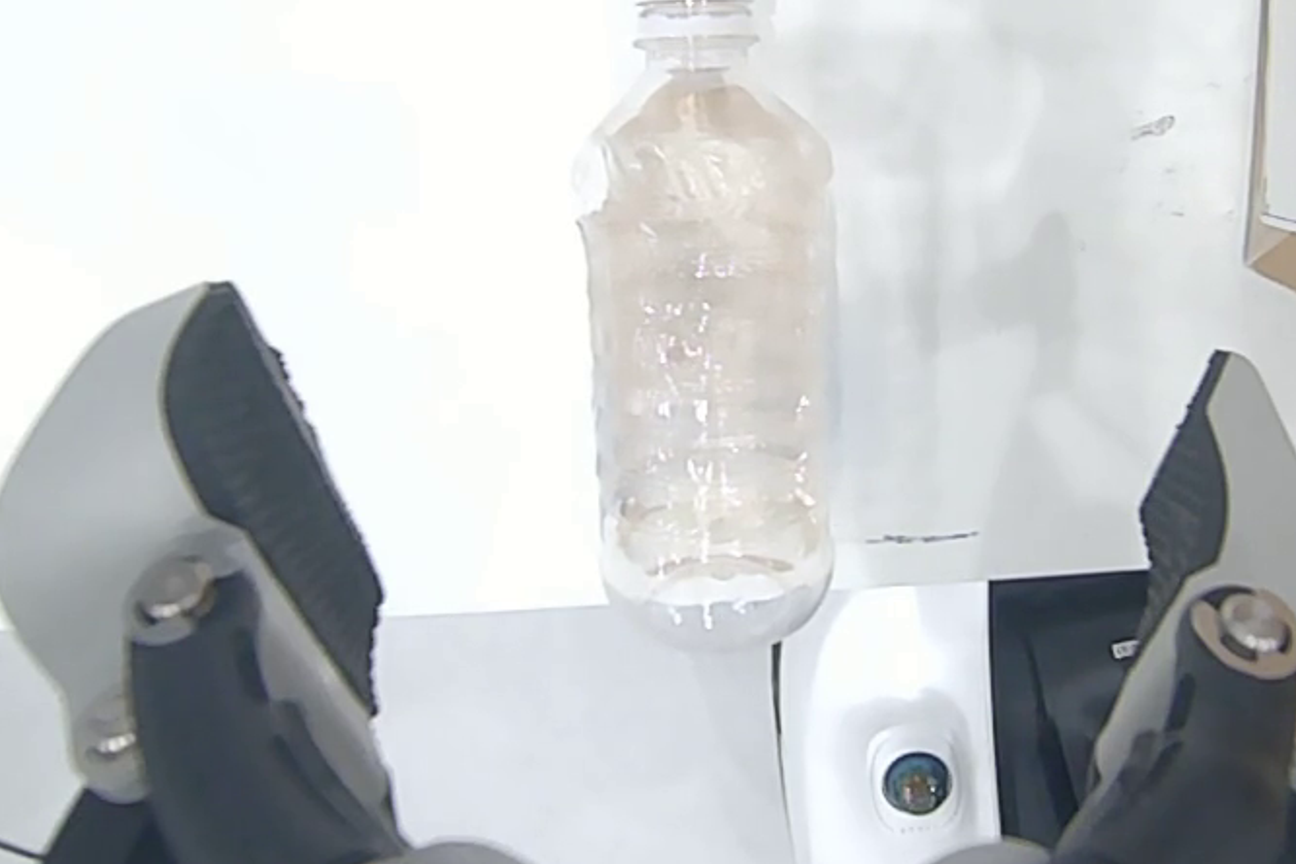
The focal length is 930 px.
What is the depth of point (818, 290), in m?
0.265
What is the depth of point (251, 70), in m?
0.265
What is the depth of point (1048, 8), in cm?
26.2
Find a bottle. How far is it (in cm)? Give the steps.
Pixel: (704, 224)
Endpoints: (591, 299), (828, 299)
Apparent size = 828 - 591 = 237 px
Physical size: about 6.6 cm
Distance = focal length * physical size / apparent size = 930 * 6.6 / 237 = 25.9 cm
